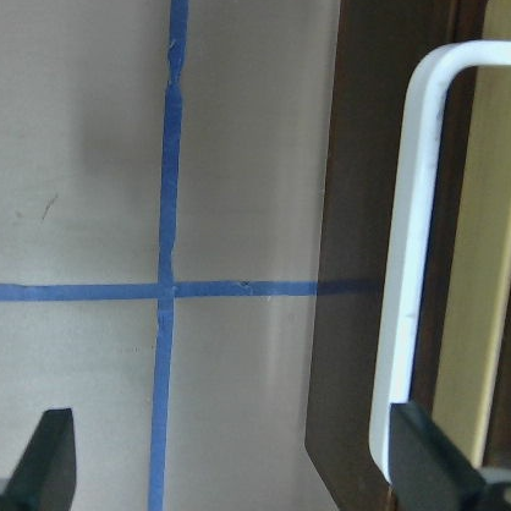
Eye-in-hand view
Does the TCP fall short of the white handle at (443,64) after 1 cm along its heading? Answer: Yes.
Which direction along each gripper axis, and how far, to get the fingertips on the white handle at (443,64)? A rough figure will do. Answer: Right by 0.07 m; up by 0.10 m; forward by 0.03 m.
